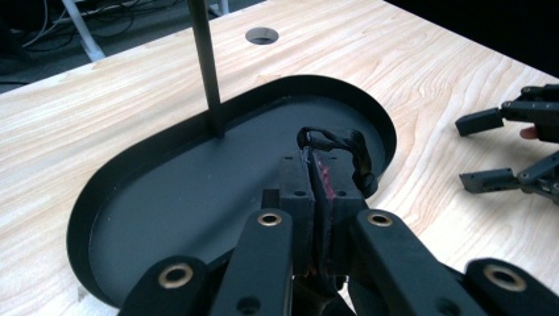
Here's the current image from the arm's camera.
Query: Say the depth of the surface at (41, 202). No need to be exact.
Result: 25 cm
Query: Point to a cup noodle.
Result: cup noodle not found
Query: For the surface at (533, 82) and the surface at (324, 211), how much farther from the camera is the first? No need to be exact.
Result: 30 cm
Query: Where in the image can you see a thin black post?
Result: (206, 73)
